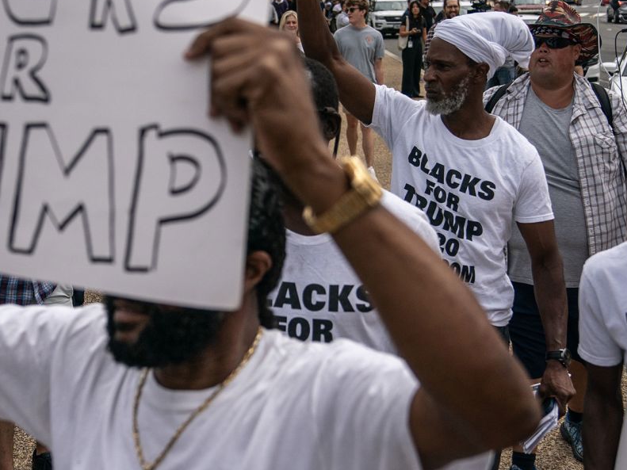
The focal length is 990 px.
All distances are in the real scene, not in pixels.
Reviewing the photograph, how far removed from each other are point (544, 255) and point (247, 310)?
7.41 ft

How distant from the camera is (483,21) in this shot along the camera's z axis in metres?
4.03

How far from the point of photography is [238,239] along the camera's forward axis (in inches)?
51.6

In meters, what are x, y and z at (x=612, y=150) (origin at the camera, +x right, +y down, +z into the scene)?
(1.32, -0.37, 4.34)

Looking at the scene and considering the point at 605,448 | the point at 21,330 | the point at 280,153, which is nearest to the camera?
the point at 280,153

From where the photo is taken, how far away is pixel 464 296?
4.25ft

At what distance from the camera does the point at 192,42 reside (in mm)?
1323

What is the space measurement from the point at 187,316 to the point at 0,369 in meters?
0.48

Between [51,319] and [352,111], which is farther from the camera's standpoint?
[352,111]

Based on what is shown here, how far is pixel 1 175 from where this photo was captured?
4.83ft

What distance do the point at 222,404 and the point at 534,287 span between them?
102 inches

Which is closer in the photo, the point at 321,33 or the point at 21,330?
the point at 21,330

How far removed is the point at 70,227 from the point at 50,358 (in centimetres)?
50

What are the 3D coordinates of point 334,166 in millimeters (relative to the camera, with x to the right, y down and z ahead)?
(28, -88, 1282)

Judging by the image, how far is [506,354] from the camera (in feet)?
4.32

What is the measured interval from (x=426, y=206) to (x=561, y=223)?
0.88m

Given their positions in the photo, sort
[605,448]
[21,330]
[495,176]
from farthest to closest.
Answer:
[495,176] > [605,448] > [21,330]

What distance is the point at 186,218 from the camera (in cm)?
133

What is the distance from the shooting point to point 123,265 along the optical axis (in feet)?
4.45

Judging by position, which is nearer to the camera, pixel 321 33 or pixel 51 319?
pixel 51 319

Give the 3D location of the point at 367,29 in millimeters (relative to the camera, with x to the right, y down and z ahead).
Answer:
(672, -2526, 12356)

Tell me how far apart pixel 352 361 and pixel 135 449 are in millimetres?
386

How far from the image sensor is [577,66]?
15.5 ft
